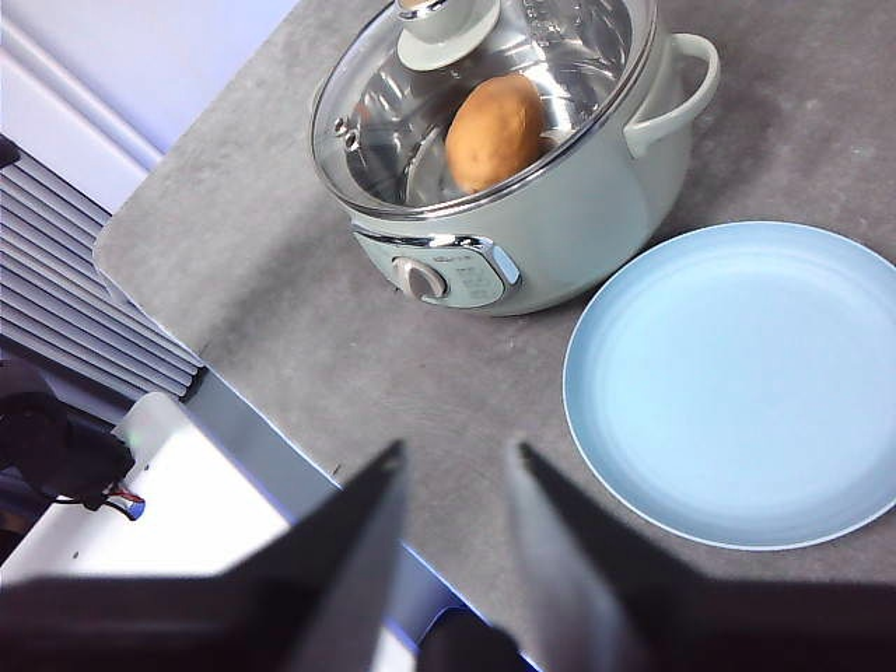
1. Which direction, right or left, would you tug the plate near (730, 371) to get it farther from the middle of the image?
Right
2. If your eyes travel up the frame, which of the brown potato or the knob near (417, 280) is the final one they meet?
The brown potato
